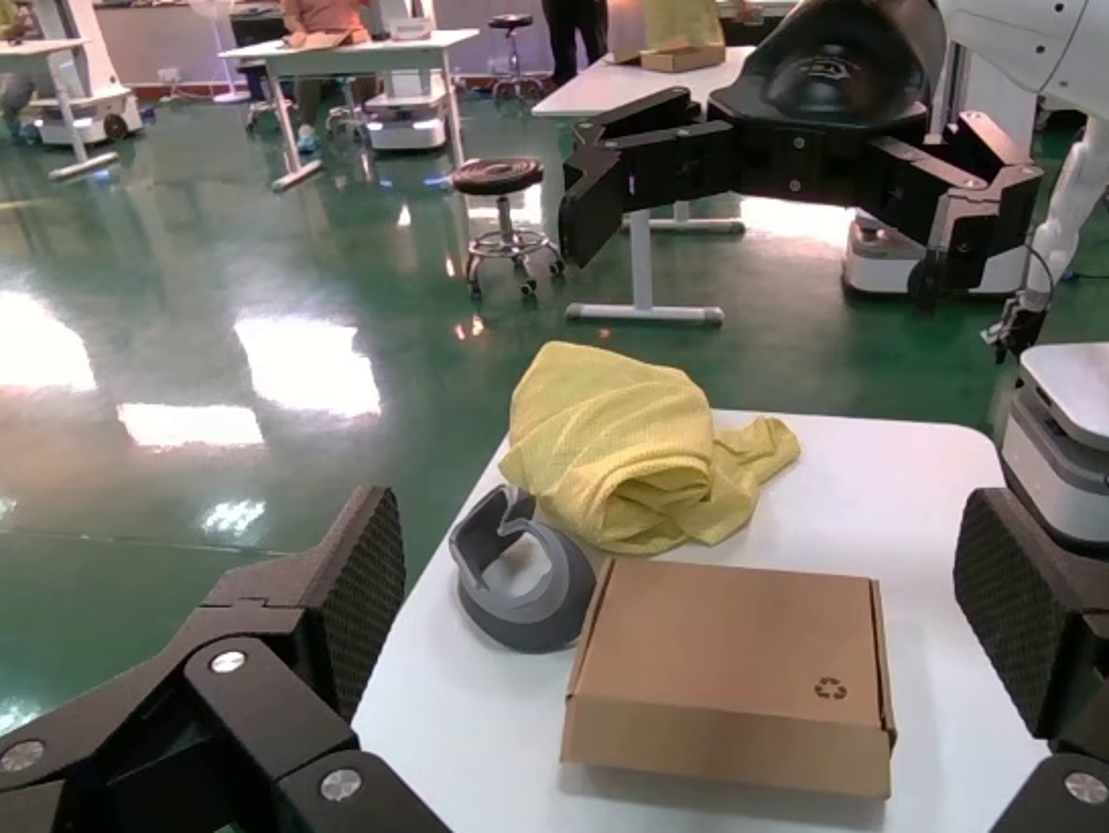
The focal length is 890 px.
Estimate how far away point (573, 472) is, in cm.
92.7
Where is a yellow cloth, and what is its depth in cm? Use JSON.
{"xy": [642, 450], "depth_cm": 93.1}
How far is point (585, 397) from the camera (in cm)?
102.2
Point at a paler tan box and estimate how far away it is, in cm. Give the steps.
Pixel: (732, 665)
Edges: (577, 661), (887, 689)
Size in pixels = sqrt((887 - 577)^2 + (689 - 661)^2) = 311 px
Real size: about 23.3 cm
Distance = focal length * real size / size in pixels = 890 * 23.3 / 311 = 66.7 cm
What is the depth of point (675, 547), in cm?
93.3
